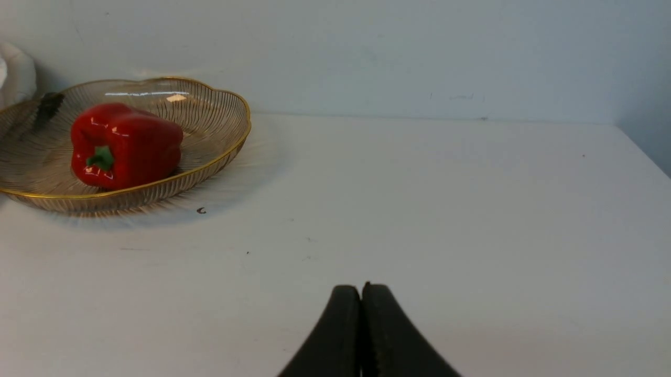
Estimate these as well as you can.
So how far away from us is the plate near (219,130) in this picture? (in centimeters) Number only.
50.0
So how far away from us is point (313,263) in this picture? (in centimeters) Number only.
34.9
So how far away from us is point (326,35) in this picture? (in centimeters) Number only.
51.7
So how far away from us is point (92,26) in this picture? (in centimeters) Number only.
52.1
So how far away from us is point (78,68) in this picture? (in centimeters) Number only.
55.1
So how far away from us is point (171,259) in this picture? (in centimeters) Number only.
35.2
